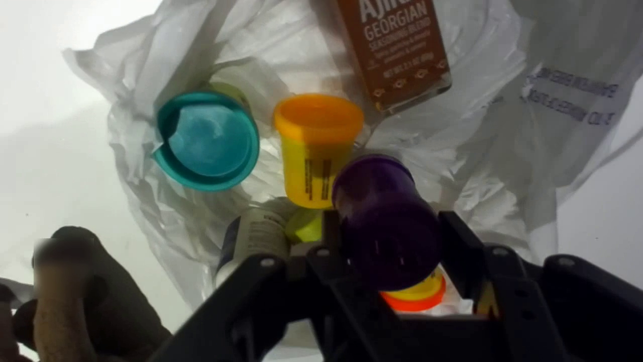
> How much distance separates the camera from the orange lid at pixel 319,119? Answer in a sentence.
The distance from the camera to the orange lid at pixel 319,119 is 19.6cm.
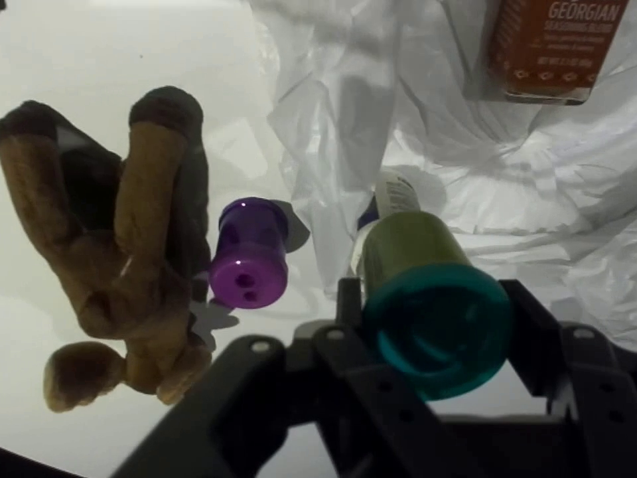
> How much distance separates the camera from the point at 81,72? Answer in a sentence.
The distance from the camera to the point at 81,72 is 25.9cm.
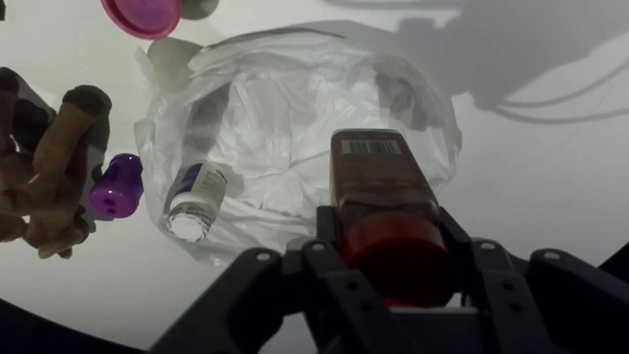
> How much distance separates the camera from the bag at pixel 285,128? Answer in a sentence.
The distance from the camera to the bag at pixel 285,128 is 36.4cm.
